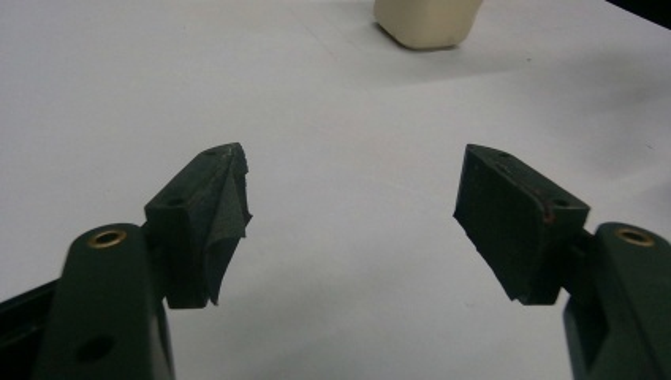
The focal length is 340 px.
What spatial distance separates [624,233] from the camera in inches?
2.81

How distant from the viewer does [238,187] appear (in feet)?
0.33

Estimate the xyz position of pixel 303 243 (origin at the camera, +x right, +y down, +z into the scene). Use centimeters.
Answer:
(-1.6, 2.6, 16.8)

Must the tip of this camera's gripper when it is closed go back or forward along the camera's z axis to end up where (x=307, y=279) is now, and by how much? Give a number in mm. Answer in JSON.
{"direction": "forward", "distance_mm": 48}

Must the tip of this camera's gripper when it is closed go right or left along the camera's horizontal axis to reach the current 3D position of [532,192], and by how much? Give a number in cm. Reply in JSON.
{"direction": "right", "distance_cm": 4.1}

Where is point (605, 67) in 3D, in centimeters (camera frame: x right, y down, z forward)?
(29.2, -13.4, 36.9)

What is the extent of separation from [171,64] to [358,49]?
0.16 meters

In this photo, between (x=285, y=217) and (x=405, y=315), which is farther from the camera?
(x=285, y=217)

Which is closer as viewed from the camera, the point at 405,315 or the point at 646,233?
the point at 646,233

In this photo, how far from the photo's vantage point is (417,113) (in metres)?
0.26

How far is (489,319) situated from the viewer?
15.4 cm

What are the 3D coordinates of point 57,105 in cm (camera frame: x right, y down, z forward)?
(-17.1, -5.3, 21.0)

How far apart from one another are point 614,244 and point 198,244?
0.283ft

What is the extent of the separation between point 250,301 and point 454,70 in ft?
0.90

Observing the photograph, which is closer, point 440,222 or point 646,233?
point 646,233

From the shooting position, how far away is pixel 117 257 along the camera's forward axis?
2.59 inches

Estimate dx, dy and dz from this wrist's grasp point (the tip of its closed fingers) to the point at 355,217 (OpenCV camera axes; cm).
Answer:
(0.6, 1.9, 7.5)

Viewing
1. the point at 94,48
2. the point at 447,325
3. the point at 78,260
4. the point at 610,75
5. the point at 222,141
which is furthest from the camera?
the point at 610,75

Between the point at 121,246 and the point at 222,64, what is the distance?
0.23 m

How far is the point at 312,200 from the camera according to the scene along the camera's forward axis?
187mm

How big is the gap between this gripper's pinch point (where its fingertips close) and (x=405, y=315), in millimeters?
77

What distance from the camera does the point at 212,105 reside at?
230 millimetres

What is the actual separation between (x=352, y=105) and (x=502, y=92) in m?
0.14

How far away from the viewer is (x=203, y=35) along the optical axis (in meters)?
0.29

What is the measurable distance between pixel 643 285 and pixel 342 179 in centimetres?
15.2

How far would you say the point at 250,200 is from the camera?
0.18 metres

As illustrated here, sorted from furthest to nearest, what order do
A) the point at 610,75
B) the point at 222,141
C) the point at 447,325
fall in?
the point at 610,75 → the point at 222,141 → the point at 447,325
